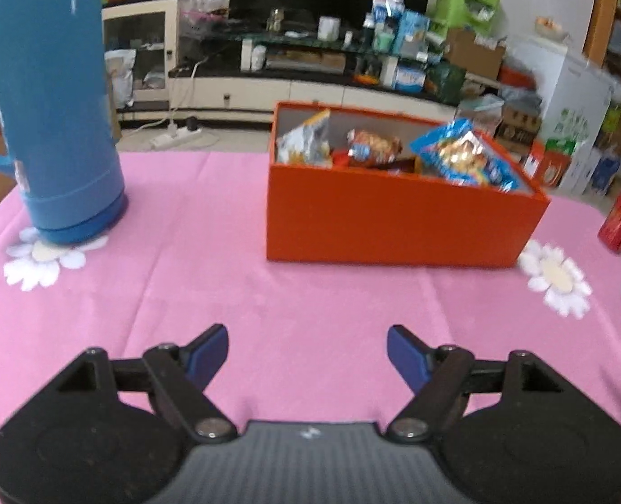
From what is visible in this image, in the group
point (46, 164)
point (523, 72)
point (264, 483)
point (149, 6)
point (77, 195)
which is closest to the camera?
point (264, 483)

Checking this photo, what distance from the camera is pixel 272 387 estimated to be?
0.744 feet

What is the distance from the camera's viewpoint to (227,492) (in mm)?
45

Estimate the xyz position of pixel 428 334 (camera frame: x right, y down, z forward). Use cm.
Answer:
(10.4, 7.3, 27.7)

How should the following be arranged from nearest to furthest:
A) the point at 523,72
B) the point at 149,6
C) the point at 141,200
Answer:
1. the point at 141,200
2. the point at 149,6
3. the point at 523,72

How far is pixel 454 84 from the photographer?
1.300 meters

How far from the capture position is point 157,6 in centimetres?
112.8

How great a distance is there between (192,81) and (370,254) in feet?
4.566

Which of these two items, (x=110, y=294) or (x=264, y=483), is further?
(x=110, y=294)

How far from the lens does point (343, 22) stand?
1408 millimetres

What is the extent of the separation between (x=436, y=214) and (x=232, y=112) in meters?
1.378

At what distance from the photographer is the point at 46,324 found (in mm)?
225

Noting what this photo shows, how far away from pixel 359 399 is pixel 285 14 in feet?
5.758

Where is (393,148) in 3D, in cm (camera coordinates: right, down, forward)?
(9.4, -11.7, 36.0)

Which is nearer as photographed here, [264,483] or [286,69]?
[264,483]

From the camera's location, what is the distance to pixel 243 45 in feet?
4.214

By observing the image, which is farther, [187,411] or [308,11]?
[308,11]

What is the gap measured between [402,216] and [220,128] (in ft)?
4.693

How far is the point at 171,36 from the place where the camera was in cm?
124.4

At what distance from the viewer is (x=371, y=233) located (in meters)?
0.301

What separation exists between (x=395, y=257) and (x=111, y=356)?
273 millimetres

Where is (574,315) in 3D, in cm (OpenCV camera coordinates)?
(32.0, 7.8, 30.7)

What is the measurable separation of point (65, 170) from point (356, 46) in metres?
1.456
